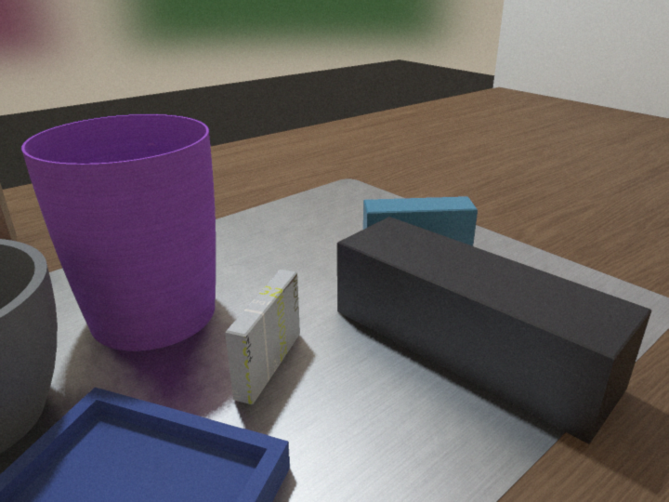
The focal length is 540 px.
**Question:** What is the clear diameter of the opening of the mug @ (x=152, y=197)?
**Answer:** 8.7 cm.

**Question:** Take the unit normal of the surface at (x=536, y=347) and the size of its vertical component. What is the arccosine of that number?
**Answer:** 90 degrees.

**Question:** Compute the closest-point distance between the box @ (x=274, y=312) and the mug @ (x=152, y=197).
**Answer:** 4.0 cm.

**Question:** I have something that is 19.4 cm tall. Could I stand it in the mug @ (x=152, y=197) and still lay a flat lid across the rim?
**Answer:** No.

